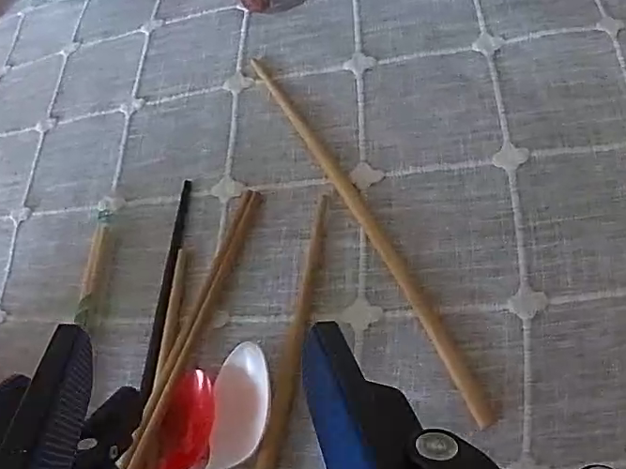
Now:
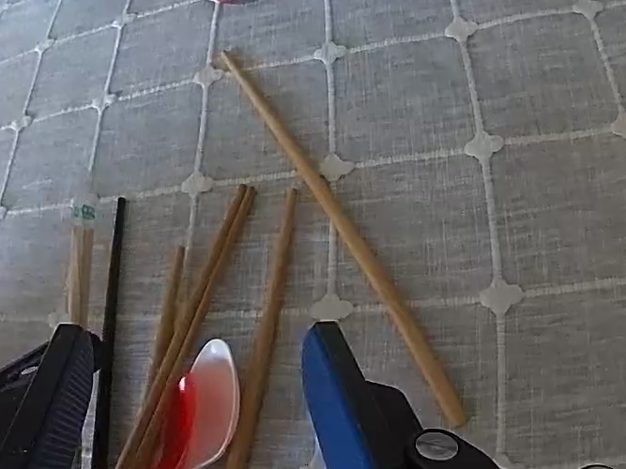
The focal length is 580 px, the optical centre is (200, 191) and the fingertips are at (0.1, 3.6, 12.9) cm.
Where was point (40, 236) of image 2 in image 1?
[66, 237]
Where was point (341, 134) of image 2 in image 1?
[371, 143]
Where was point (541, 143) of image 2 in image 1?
[565, 156]
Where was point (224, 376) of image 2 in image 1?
[255, 379]
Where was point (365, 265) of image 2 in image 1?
[396, 272]
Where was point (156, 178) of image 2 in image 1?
[185, 182]
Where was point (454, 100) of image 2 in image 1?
[481, 112]
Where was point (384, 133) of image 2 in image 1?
[413, 143]
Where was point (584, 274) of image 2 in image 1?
[606, 282]
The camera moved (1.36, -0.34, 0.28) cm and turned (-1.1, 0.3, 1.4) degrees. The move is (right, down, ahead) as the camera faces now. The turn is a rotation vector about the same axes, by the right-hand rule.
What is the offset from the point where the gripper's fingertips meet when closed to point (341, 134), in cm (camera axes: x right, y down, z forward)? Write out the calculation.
In image 1: (371, 143)
Lens distortion: too large to triangulate
Depth ≈ 27.4 cm
Right of the camera = (x - centre x) * depth / focal length = (341 - 200) * 27.4 / 580 = 6.7 cm
Down from the camera = (y - centre y) * depth / focal length = (134 - 191) * 27.4 / 580 = -2.7 cm
From the fingertips = (right, down, depth) - fingertips = (6.7, -2.7, 27.4) - (0.1, 3.6, 12.9) = (6.6, -6.3, 14.5) cm
Would the fingertips close on that exact spot? no
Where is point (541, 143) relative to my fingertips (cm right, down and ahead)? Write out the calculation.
In image 1: (565, 156)
Lens distortion: too large to triangulate
Depth ≈ 22.2 cm
Right of the camera ≈ 14.9 cm
Down from the camera ≈ -2.1 cm
From the fingertips = (right, down, depth) - fingertips = (14.9, -2.1, 22.2) - (0.1, 3.6, 12.9) = (14.8, -5.7, 9.3) cm
Would the fingertips close on that exact spot? no
